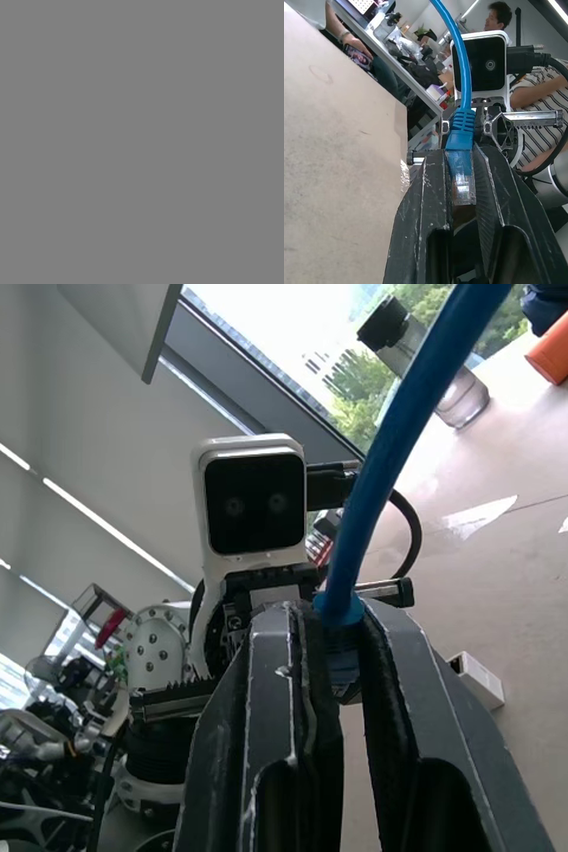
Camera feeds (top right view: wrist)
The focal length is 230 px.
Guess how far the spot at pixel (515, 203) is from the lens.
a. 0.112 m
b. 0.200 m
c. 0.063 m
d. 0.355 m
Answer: c.
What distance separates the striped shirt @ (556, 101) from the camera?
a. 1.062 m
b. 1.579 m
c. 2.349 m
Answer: a.
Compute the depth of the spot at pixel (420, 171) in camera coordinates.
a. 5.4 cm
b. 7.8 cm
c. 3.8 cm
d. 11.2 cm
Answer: b.
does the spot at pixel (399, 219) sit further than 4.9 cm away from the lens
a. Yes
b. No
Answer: a.
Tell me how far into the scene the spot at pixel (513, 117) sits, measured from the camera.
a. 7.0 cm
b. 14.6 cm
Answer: b.
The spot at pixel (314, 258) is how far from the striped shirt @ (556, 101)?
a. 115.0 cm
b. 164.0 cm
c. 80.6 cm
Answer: a.
